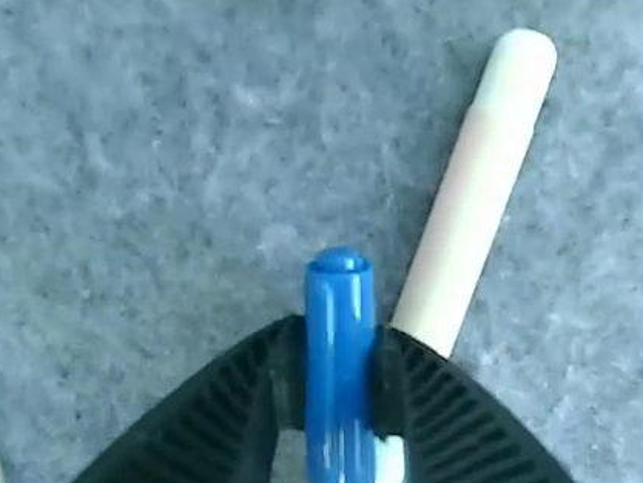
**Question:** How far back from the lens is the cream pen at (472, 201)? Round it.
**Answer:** approx. 12 cm

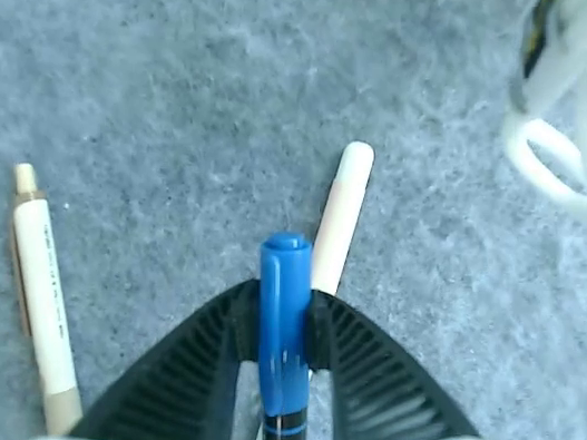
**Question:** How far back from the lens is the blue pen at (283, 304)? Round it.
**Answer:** approx. 12 cm

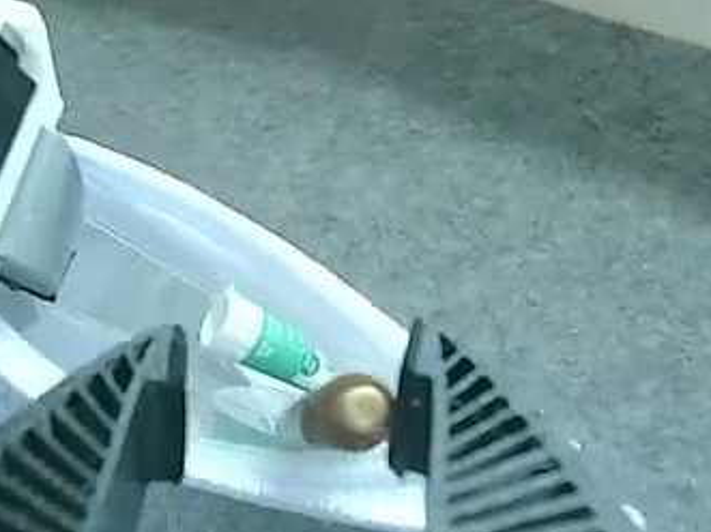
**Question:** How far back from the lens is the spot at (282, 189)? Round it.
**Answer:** approx. 44 cm

